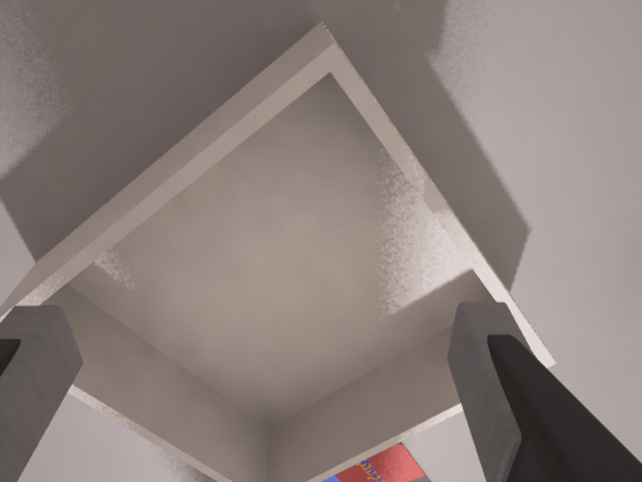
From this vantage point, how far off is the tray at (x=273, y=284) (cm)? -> 14.1
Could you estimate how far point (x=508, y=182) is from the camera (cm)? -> 13.2
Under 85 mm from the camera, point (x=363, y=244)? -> no
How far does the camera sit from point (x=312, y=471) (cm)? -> 15.0
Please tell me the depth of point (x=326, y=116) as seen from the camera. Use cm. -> 11.5
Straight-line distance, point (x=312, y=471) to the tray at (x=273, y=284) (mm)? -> 63
